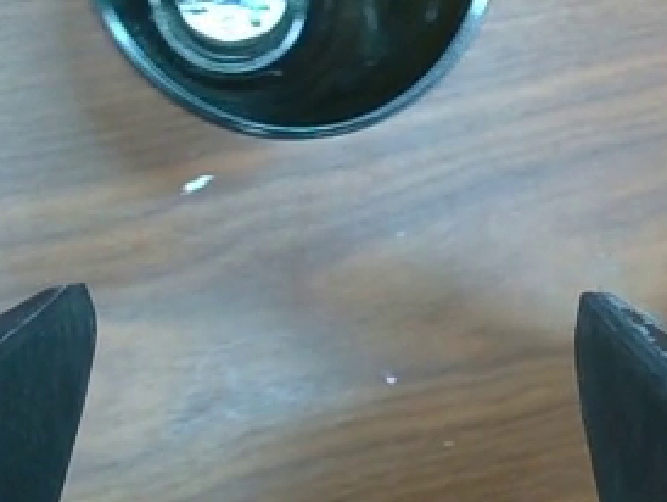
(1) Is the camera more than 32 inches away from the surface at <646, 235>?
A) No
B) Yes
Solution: A) No
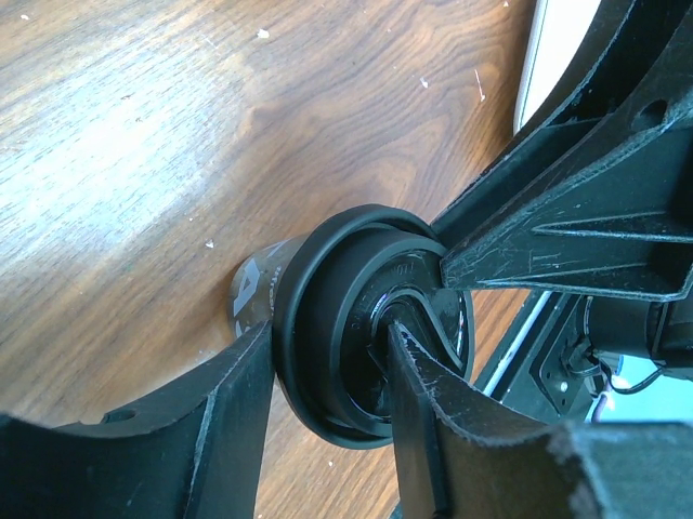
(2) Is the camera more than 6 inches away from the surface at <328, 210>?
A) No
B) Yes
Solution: B) Yes
